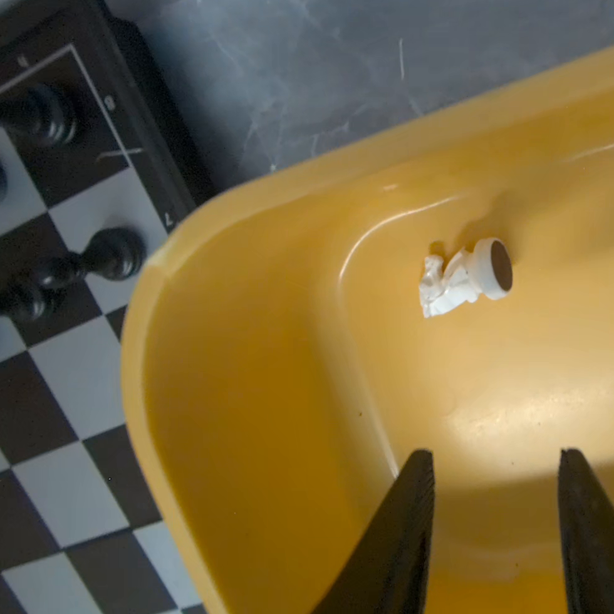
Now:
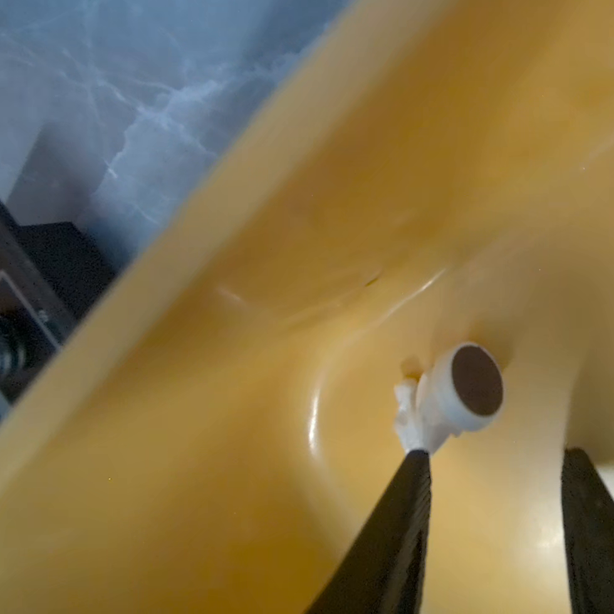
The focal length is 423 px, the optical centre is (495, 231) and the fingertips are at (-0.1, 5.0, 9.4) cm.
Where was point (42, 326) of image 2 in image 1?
[104, 112]
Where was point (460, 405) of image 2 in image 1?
[491, 276]
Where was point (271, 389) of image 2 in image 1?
[320, 234]
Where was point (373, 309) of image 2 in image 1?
[424, 195]
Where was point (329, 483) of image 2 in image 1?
[341, 319]
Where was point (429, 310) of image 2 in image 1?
[470, 208]
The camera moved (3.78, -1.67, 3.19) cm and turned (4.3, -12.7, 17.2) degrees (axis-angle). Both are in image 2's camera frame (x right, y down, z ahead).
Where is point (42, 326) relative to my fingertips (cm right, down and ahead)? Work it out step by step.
In image 1: (104, 112)
Lens distortion: small
With the camera's turn undone = (104, 112) rotated by (-4.3, 12.7, -17.2) degrees = (242, 249)
Shift in x = 242 - 42 = 200 px
Pixels from centre = 242 - 495 = -253 px
Depth = (focal length * move right - pixels from centre * move ahead) / shift = (423 * 3.78 - (-253) * 3.19) / 200 = (1598.94 - (-807.07)) / 200 = 2406.01 / 200 = 12.0 cm
Right of the camera ≈ -12.9 cm
Down from the camera ≈ 2.5 cm
Offset = (right, down, depth) - fingertips = (-12.9, 2.5, 12.0) - (-0.1, 5.0, 9.4) = (-12.8, -2.5, 2.6) cm
Would the fingertips close on that exact spot? no
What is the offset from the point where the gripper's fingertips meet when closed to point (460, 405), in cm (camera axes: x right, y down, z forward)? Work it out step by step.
In image 1: (491, 276)
Lens distortion: small
With the camera's turn undone = (491, 276) rotated by (-4.3, 12.7, -17.2) degrees = (604, 294)
Shift in x = 604 - 460 = 144 px
Pixels from centre = 604 - 495 = 109 px
Depth = (focal length * move right - pixels from centre * move ahead) / shift = (423 * 3.78 - 109 * 3.19) / 144 = (1598.94 - 347.71) / 144 = 1251.23 / 144 = 8.7 cm
Right of the camera ≈ -0.7 cm
Down from the camera ≈ 3.4 cm
Offset = (right, down, depth) - fingertips = (-0.7, 3.4, 8.7) - (-0.1, 5.0, 9.4) = (-0.6, -1.6, -0.7) cm
Would the fingertips close on that exact spot? no
